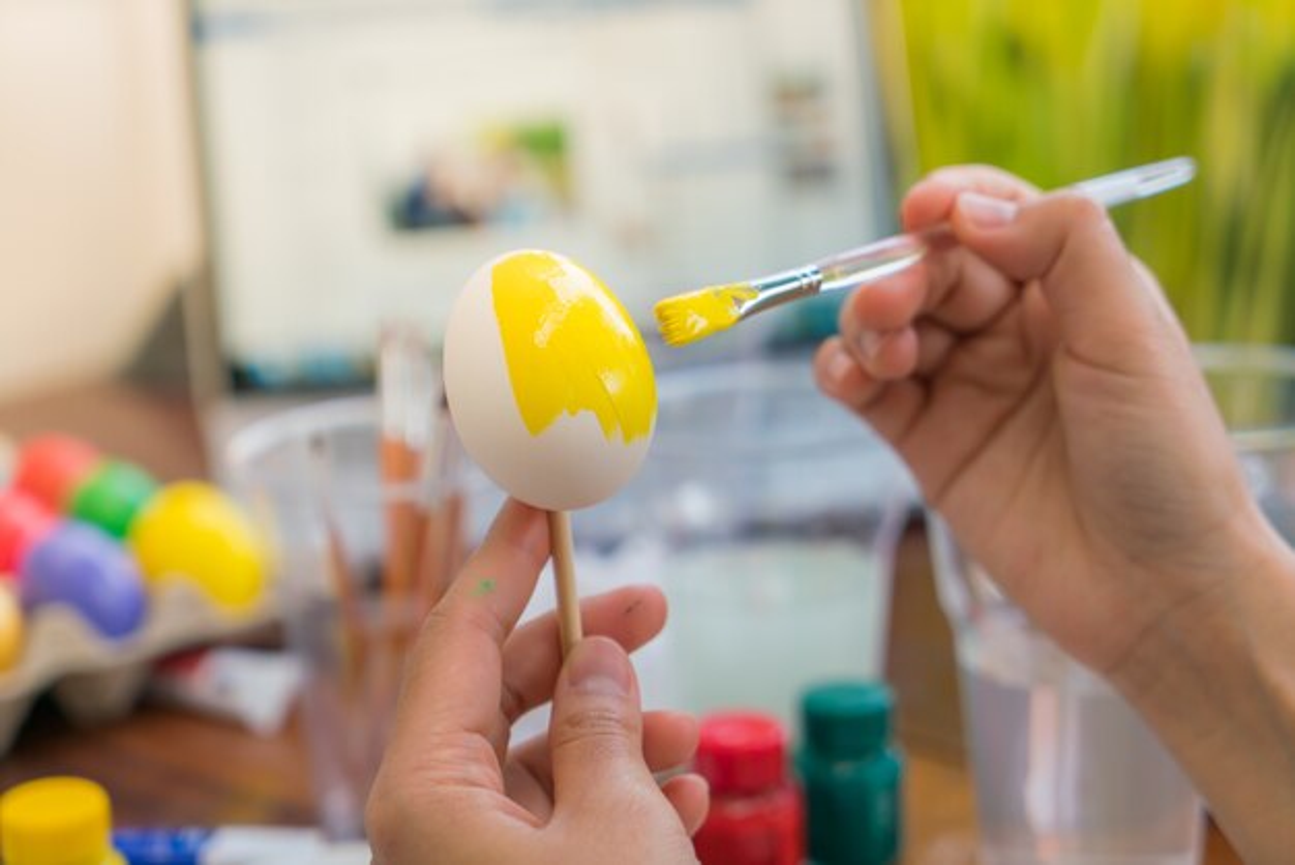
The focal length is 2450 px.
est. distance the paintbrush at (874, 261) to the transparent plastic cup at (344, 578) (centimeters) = 18.2
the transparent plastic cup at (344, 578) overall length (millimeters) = 122
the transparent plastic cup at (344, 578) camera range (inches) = 26.7
